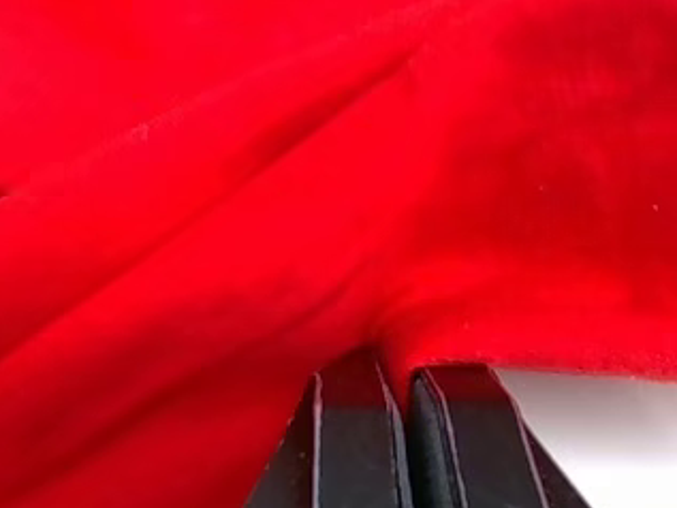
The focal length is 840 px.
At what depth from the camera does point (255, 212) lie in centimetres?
8.9

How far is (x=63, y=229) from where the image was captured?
0.09m

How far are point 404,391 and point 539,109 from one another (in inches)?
1.31

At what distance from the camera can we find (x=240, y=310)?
0.09 meters

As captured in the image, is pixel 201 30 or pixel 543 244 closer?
pixel 543 244

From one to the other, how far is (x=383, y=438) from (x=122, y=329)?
0.101ft

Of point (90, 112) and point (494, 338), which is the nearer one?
point (494, 338)

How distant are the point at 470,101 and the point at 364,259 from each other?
2.0 cm

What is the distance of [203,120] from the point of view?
0.302 feet

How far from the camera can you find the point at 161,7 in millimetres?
114

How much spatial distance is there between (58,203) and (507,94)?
0.05 m

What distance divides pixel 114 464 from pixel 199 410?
0.035 ft

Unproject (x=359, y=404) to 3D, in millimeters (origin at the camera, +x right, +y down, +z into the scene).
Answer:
(2, 13, 75)

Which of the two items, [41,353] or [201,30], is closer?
[41,353]

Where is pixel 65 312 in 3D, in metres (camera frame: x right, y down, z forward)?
(-0.028, 0.006, 0.086)

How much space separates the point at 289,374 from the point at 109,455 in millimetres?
21

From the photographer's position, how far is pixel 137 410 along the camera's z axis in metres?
0.09

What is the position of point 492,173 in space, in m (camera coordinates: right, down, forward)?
(0.016, -0.008, 0.089)

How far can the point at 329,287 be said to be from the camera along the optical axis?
0.09m

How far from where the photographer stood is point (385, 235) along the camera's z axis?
90mm

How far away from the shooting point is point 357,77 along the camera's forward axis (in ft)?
0.31
